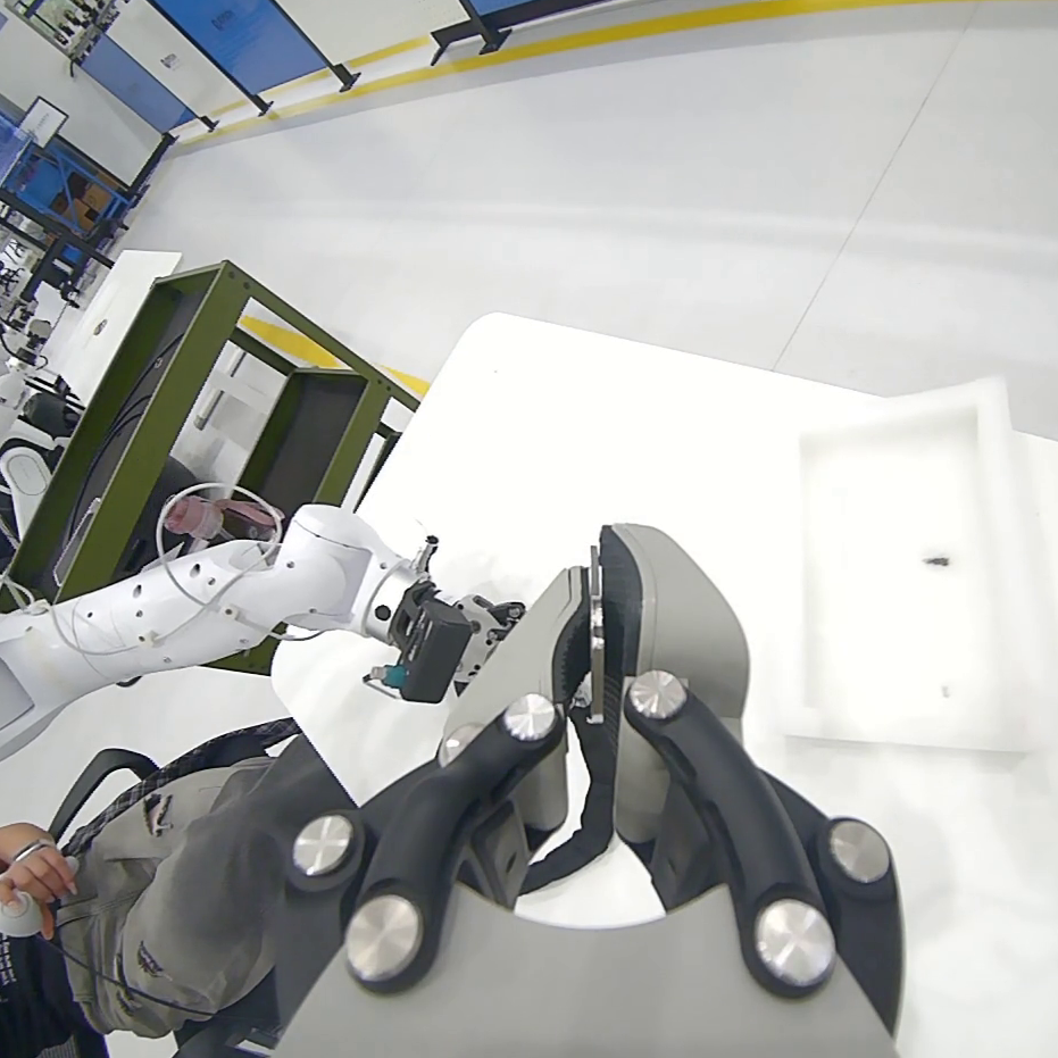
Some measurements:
Prompt: I need the length of the white foam tray near x=905, y=648.
Response: Maybe 9.9 in.

Prompt: Can you tell whether the white foam tray near x=905, y=648 is broader than 10 in?
Response: no

